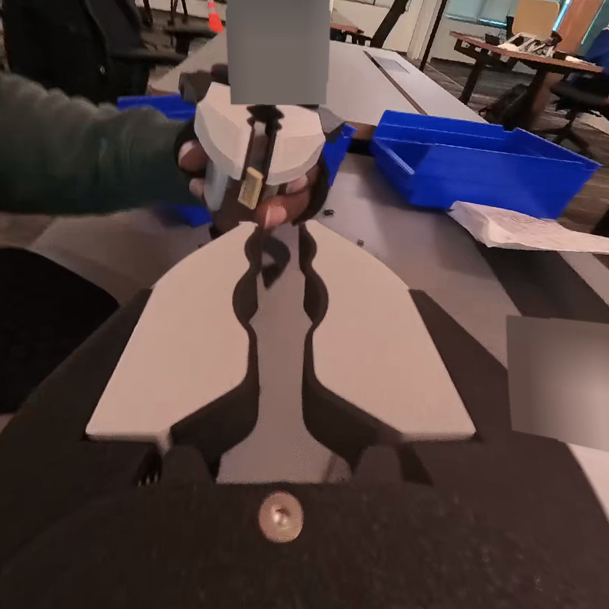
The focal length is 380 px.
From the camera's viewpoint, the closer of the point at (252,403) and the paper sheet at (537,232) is the point at (252,403).
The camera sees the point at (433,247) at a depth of 54.0 centimetres.
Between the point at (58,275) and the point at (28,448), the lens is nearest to the point at (28,448).
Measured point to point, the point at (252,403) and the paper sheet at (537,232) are 54.9 centimetres apart.
